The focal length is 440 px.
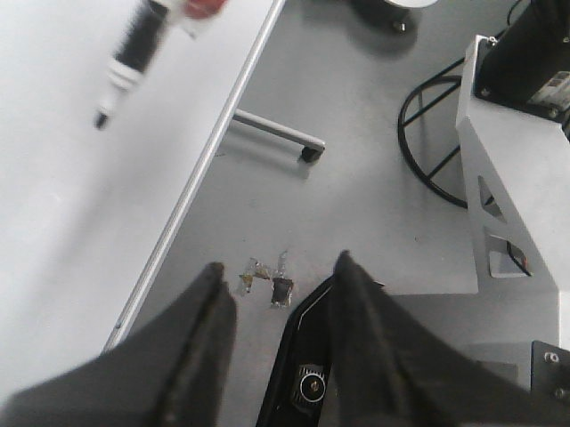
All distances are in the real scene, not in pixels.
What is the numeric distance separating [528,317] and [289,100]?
0.927 metres

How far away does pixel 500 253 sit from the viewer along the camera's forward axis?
1.695 feet

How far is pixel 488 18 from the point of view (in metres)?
1.540

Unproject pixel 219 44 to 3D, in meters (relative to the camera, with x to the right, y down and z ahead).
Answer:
(-0.065, -0.148, 0.434)

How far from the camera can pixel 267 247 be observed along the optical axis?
1.074 metres

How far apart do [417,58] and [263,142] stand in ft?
2.000

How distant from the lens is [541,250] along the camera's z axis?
17.47 inches

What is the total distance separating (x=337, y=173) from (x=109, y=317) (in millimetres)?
894

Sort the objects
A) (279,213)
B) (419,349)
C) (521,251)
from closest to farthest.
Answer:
(419,349) < (521,251) < (279,213)

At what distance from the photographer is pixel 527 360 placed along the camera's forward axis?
33.2cm

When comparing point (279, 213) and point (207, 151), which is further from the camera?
point (279, 213)

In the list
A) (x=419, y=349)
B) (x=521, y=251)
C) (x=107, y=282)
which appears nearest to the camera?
(x=419, y=349)

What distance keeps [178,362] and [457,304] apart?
58.0 centimetres

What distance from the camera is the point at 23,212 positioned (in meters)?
0.289

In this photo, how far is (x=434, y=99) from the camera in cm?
135.5

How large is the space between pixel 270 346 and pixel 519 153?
72.0cm

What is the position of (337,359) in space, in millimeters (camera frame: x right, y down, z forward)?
(13, 41, 107)

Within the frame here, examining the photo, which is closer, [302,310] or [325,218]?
[302,310]

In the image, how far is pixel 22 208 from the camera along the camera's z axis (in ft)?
0.945

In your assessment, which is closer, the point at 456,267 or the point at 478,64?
the point at 478,64

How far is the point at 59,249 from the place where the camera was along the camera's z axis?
314 mm

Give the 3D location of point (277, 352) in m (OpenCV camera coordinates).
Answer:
(-0.019, 0.356, 0.980)

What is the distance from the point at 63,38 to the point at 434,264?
40.56 inches
